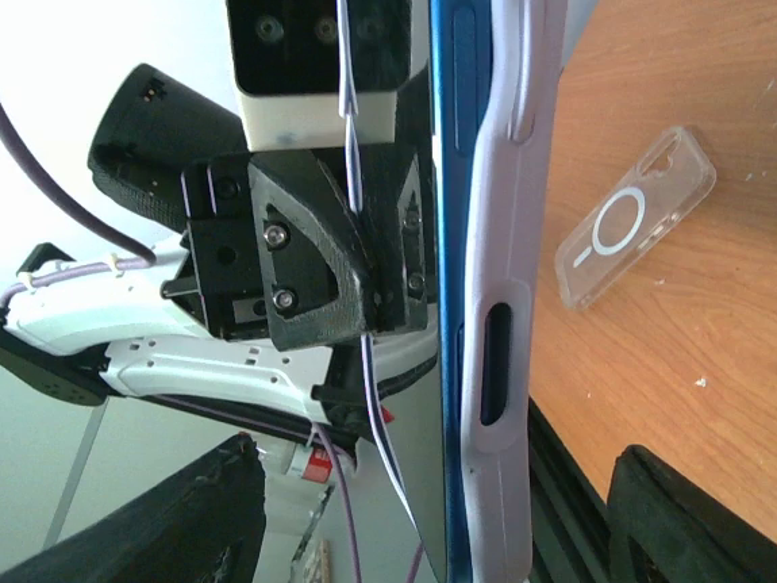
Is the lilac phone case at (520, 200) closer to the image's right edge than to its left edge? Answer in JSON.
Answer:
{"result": "yes"}
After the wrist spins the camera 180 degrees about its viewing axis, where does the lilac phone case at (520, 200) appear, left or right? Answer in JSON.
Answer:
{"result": "left"}
